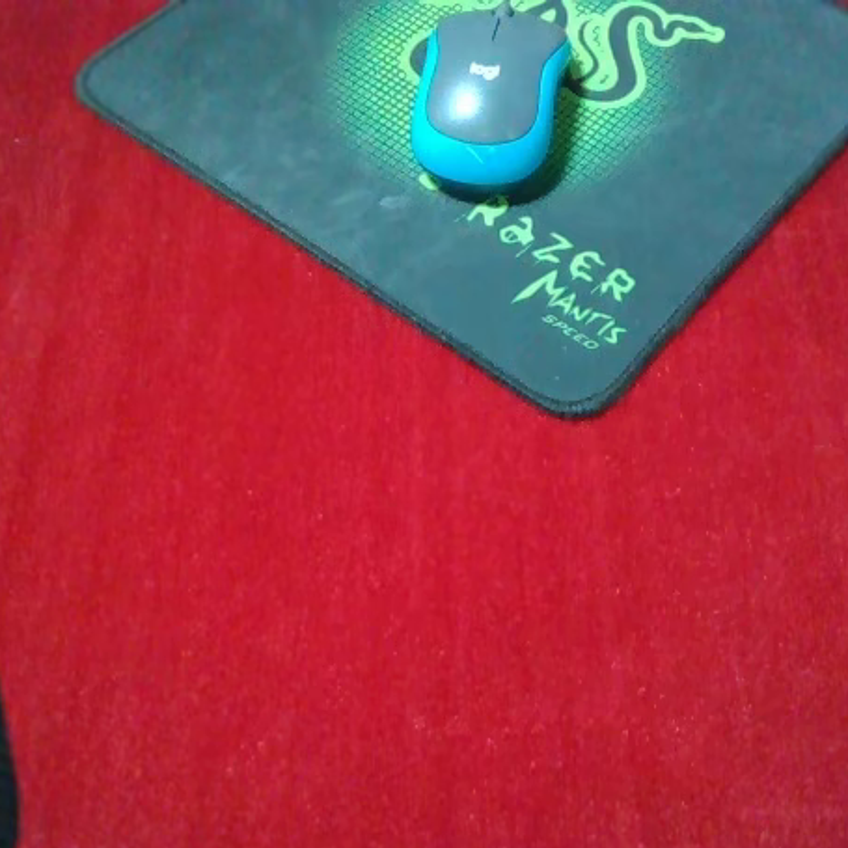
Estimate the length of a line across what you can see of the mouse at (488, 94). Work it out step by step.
True size ≈ 5.2 cm
Edge pixels: (421, 80), (554, 109)
Apparent size = √((554 − 421)² + (109 − 80)²) = 136 px
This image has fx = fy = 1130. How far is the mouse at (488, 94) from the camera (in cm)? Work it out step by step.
Depth = focal length × true size / apparent size = 1130 × 5.2 / 136 = 43.2 cm
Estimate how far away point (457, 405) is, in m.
0.400
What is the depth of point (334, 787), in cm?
33.6
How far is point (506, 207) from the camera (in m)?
0.442
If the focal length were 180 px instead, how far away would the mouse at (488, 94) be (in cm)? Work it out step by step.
Depth = focal length × true size / apparent size = 180 × 5.2 / 136 = 6.9 cm
